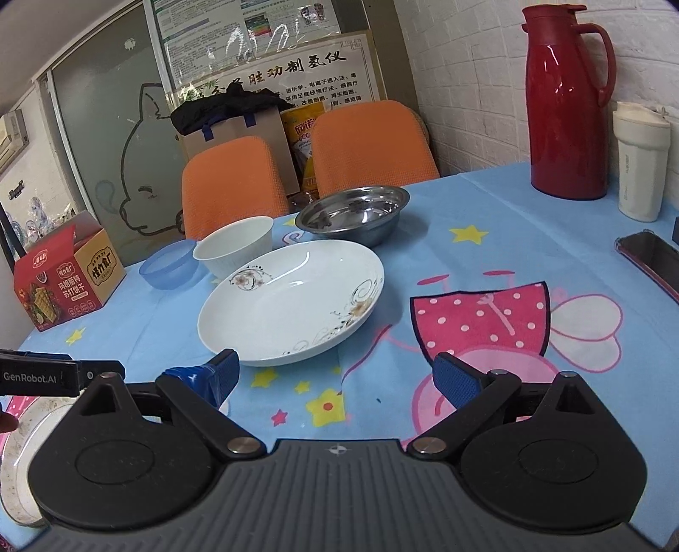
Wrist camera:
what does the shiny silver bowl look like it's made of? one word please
metal
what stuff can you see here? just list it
plates, bowls, red jug, box, chairs, gripper
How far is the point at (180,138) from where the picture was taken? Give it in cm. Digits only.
123.6
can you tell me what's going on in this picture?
a black gripper is in front of a table with a blue patterned cloth, with dishes, a jug and a box on it and two orange chairs behind.
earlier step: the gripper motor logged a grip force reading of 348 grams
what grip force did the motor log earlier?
348 grams
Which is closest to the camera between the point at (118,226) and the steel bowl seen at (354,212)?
steel bowl seen at (354,212)
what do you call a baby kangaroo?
a joey
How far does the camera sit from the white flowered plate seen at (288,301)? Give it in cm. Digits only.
32.4
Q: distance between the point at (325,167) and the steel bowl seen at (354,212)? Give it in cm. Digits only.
56.5
